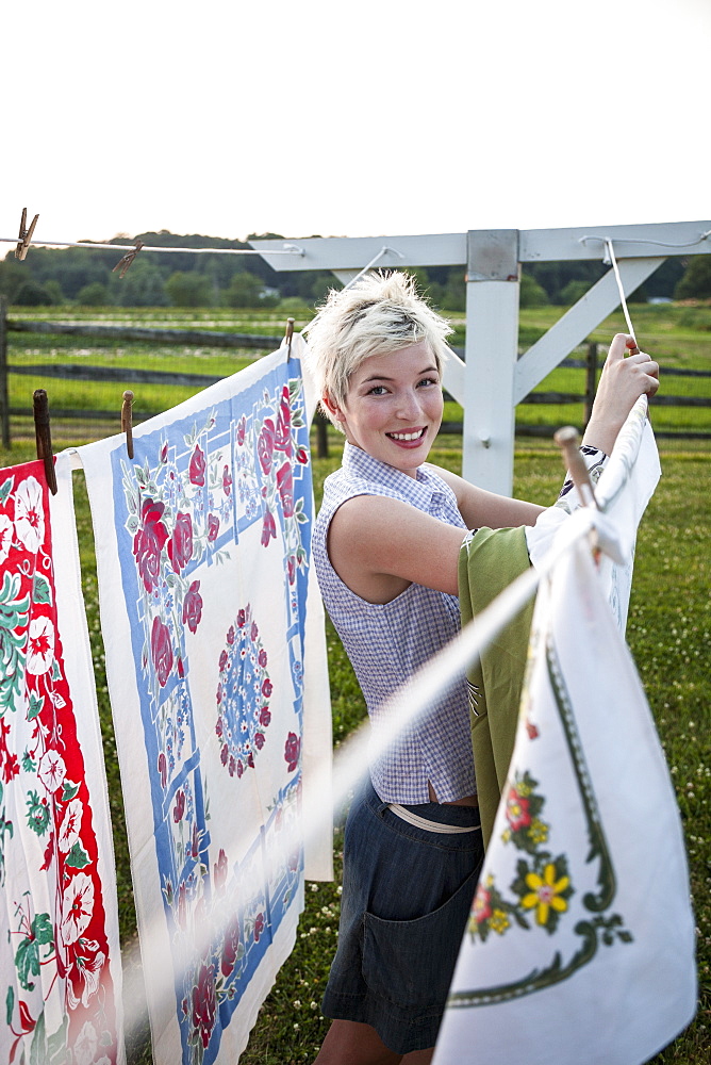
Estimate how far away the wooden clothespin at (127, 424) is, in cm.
152.7
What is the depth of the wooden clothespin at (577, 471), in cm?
81.5
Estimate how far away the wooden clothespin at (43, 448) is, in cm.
139.9
